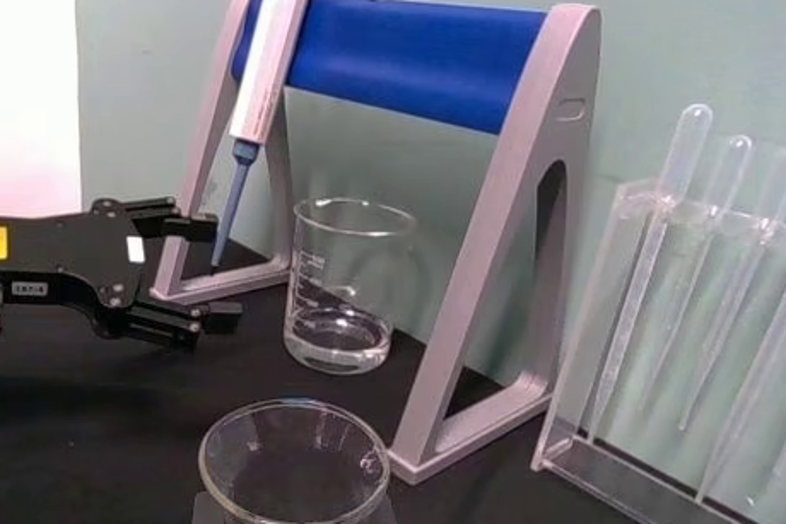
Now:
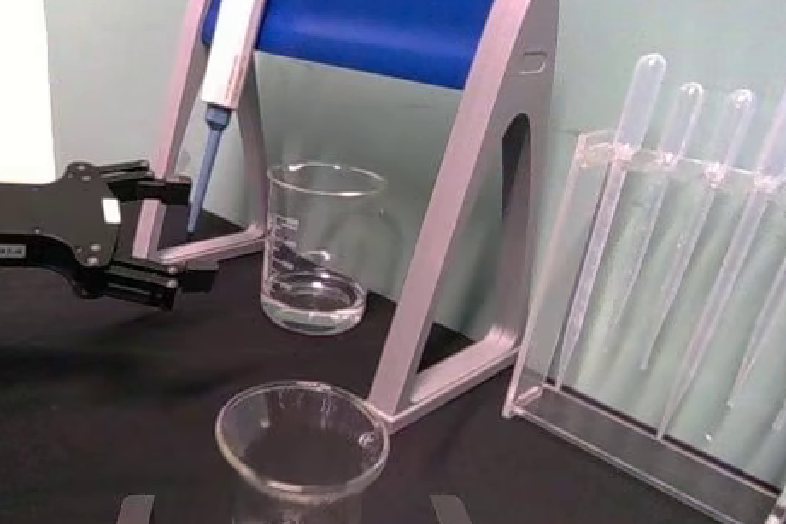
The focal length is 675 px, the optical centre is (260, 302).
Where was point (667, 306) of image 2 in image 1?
[707, 362]
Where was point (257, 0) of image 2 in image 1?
[289, 37]
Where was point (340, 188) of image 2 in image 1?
[368, 227]
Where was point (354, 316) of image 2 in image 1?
[379, 356]
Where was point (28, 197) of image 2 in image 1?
[52, 233]
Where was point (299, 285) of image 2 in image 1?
[323, 322]
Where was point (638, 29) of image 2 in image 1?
[682, 76]
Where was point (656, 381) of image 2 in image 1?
[694, 439]
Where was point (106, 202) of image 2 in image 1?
[131, 240]
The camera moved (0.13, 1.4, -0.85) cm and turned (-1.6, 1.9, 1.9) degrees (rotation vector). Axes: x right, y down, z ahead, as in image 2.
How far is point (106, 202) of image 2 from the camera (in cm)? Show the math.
Match in image 1: (131, 240)
Lens distortion: small
Without the rotation = (131, 240) rotated by (1.6, -1.9, -1.9) degrees = (105, 225)
Disparity in y = 225 − 202 = 23 px
Pixels from centre = 225 − 302 = -77 px
Depth = (focal length × move down − pixels from centre × move ahead) ÷ disparity = (675 × 1.4 − (-77) × (-0.85)) ÷ 23 = (945 − 65.45) ÷ 23 = 879.55 ÷ 23 = 38.2 cm
